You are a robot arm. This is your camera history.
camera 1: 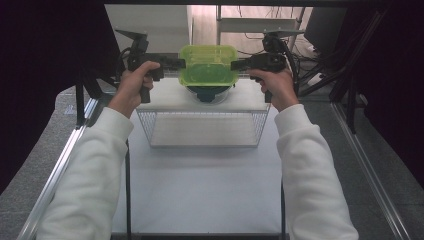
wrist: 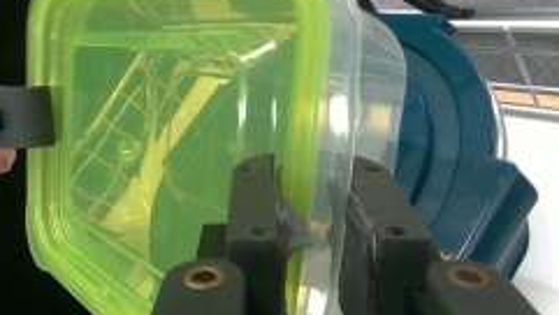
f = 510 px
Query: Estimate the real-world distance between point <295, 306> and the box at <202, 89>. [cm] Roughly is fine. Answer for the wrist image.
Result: 10 centimeters
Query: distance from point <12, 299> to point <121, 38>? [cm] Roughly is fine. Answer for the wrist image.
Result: 126 centimeters
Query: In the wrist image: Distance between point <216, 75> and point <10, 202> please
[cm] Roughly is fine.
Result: 120 centimeters
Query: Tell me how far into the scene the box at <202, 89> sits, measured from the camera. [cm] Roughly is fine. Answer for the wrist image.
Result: 18 centimeters
